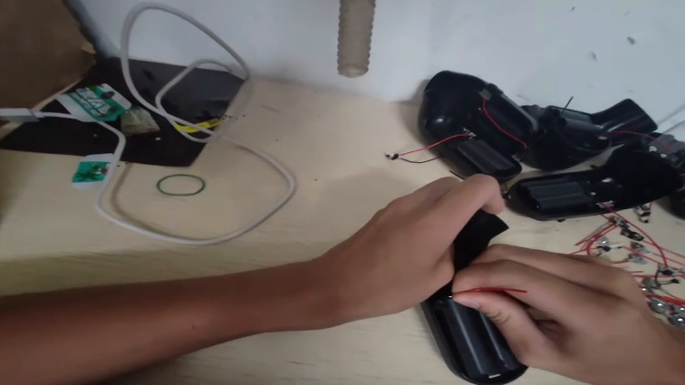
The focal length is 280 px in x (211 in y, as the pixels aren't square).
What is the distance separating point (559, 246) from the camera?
0.227 meters

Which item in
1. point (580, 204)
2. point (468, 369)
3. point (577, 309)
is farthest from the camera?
point (580, 204)

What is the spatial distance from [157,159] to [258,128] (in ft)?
0.326

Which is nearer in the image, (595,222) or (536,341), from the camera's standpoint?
(536,341)

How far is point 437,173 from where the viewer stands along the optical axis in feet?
0.938

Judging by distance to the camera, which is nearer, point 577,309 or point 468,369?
point 577,309

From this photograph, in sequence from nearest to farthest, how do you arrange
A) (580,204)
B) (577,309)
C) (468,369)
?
1. (577,309)
2. (468,369)
3. (580,204)

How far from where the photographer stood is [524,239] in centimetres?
23.0

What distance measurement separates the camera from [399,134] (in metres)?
0.334

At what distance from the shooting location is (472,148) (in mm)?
277

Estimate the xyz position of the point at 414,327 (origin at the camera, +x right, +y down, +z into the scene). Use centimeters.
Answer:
(4.6, 11.3, 16.0)

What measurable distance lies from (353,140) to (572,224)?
23.4cm

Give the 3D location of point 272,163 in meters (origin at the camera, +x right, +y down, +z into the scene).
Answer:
(-0.062, -0.032, 0.272)

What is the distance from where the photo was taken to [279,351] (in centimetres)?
14.2

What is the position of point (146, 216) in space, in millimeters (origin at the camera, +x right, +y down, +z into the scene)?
(-142, 24, 214)

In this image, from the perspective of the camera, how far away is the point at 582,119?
0.327 meters

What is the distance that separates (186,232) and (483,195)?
194 millimetres

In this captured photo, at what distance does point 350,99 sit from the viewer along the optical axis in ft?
1.231

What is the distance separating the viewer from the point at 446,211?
5.37 inches

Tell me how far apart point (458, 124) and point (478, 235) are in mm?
198

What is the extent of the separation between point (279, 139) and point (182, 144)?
85 millimetres

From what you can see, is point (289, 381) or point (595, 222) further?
point (595, 222)

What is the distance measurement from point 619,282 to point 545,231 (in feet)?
0.487
